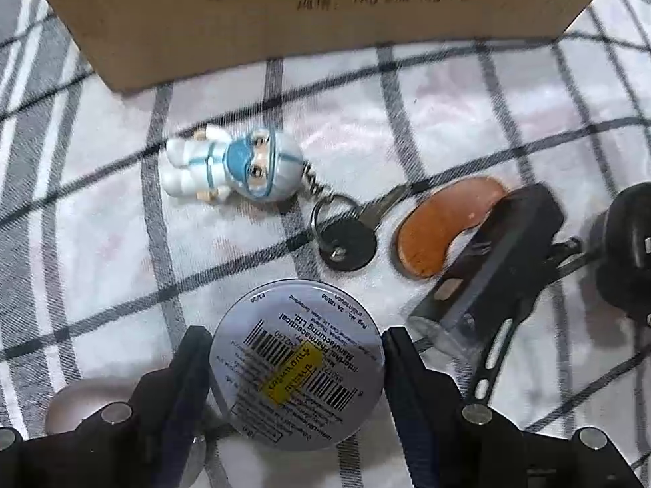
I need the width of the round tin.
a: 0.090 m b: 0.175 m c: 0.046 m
c
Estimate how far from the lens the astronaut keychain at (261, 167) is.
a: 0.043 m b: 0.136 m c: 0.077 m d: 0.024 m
b
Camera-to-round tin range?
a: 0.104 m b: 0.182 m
a
